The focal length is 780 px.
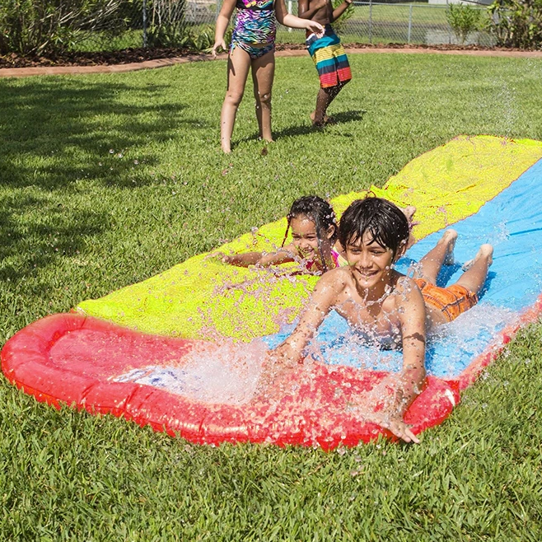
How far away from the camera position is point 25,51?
12881 mm

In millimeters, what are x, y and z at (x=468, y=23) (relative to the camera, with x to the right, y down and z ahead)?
(5071, -6364, 19756)

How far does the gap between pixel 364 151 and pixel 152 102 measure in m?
3.68

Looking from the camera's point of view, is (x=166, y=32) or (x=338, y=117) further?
(x=166, y=32)

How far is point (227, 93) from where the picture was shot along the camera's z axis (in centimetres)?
709

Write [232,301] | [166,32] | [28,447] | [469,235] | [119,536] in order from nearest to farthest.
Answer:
[119,536]
[28,447]
[232,301]
[469,235]
[166,32]

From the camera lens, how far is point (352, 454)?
2.72 m

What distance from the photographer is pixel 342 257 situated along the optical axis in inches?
167

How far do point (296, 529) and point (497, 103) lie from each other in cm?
892

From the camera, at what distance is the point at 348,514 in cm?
242

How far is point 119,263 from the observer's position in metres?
4.53

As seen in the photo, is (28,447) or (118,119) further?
(118,119)

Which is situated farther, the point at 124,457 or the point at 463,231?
the point at 463,231

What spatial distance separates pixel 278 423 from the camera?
2.81 metres

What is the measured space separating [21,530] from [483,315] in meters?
2.39

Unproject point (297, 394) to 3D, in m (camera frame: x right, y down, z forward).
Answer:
(0.10, 0.47, 2.96)

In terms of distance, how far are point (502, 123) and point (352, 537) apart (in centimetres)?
716

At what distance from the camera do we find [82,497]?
251cm

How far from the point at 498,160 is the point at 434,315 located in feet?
11.2

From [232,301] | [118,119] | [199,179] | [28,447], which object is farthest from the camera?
[118,119]

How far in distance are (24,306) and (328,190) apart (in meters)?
2.72

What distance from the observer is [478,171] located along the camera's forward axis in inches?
255

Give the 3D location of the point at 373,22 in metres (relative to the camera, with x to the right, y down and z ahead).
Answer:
(2.87, -6.96, 21.60)
